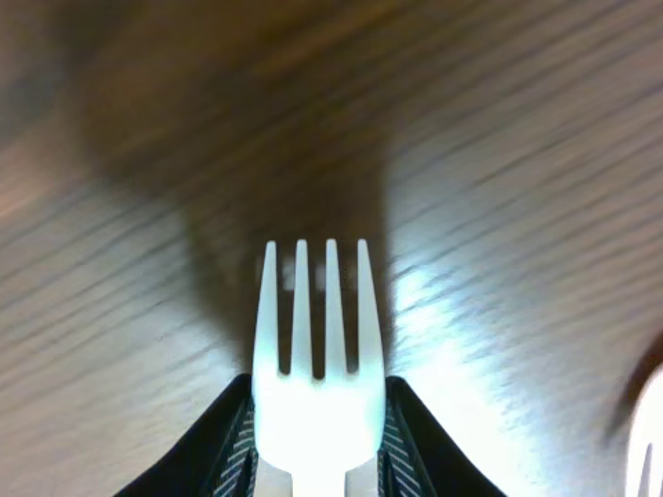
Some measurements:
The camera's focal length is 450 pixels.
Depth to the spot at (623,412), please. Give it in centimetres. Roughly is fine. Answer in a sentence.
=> The spot at (623,412) is at a depth of 11 cm.
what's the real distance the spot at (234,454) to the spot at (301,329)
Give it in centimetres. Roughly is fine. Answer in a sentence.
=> From the spot at (234,454) to the spot at (301,329) it is 3 cm.
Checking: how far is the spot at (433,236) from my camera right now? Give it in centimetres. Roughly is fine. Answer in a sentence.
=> The estimated depth of the spot at (433,236) from the camera is 8 cm.
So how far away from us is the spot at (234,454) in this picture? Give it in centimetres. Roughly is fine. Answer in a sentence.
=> The distance from the camera to the spot at (234,454) is 8 cm.
